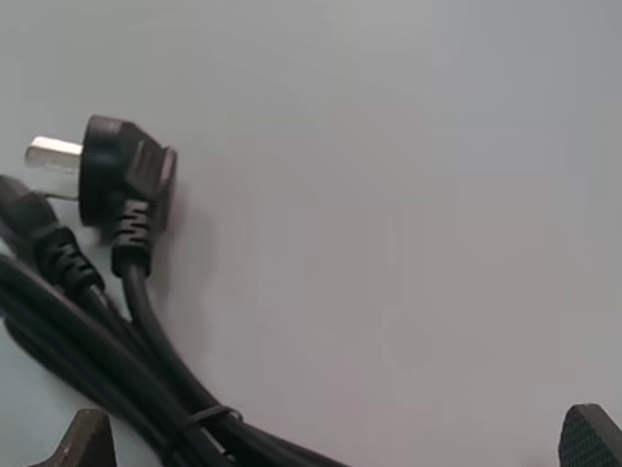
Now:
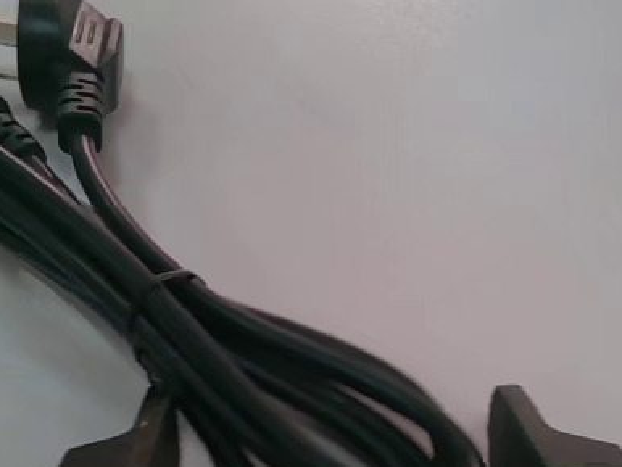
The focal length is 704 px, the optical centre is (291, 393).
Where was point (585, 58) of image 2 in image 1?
[590, 94]
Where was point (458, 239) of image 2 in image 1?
[497, 294]
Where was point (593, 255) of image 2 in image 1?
out of view
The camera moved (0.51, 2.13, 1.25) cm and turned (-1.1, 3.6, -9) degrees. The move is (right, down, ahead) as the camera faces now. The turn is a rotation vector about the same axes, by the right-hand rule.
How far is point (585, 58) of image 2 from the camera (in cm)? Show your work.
Match in image 1: (590, 94)
Lens distortion: small
Corrected for the turn = (590, 94) rotated by (1.1, -3.6, 9) degrees = (584, 132)
Parallax in y = 132 - 58 = 74 px
Pixels from centre = 132 - 393 = -261 px
Depth = (focal length × move down - pixels from centre × move ahead) / parallax = (704 × 2.13 - (-261) × 1.25) / 74 = (1499.52 - (-326.25)) / 74 = 1825.77 / 74 = 24.7 cm
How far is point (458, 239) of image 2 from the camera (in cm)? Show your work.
Match in image 1: (497, 294)
Lens distortion: small
Corrected for the turn = (497, 294) rotated by (1.1, -3.6, 9) degrees = (464, 312)
Parallax in y = 312 - 239 = 73 px
Pixels from centre = 312 - 393 = -81 px
Depth = (focal length × move down - pixels from centre × move ahead) / parallax = (704 × 2.13 - (-81) × 1.25) / 73 = (1499.52 - (-101.25)) / 73 = 1600.77 / 73 = 21.9 cm
